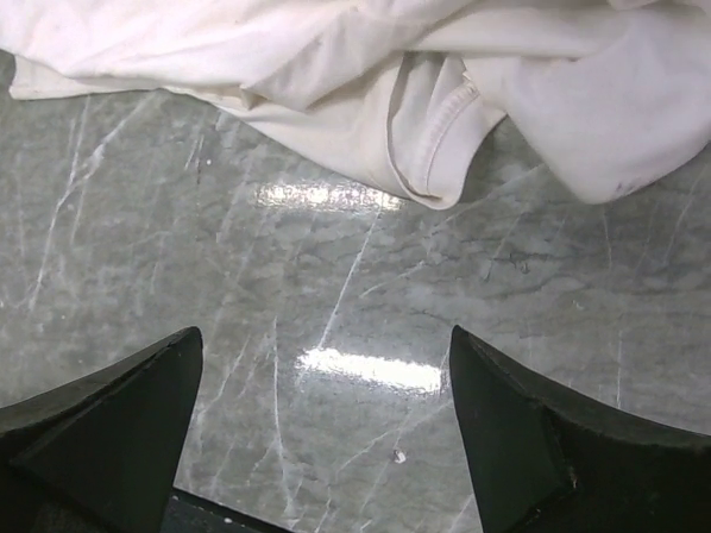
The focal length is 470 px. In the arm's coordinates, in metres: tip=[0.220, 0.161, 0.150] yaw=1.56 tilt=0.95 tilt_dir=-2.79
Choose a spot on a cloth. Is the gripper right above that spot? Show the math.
Cloth: at (387, 89)
Spot straight below the gripper: (439, 312)
Error right in the image ≈ -0.026 m
Error up in the image ≈ 0.129 m
Image right, in the arm's axes = (cos(yaw), sin(yaw)) = (cos(1.56), sin(1.56)) = (0.011, 1.000)
Image up, in the arm's axes = (-sin(yaw), cos(yaw)) = (-1.000, 0.011)
Move = error right · image right + error up · image up = -0.026 · (0.011, 1.000) + 0.129 · (-1.000, 0.011) = (-0.129, -0.025) m
Goal = tip + move = (0.220, 0.161) + (-0.129, -0.025) = (0.091, 0.136) m
Distance to move = √((-0.129)² + (-0.025)²) = 0.131 m
Lined up (within 0.02 m)? 0.131 ≥ 0.02, so no
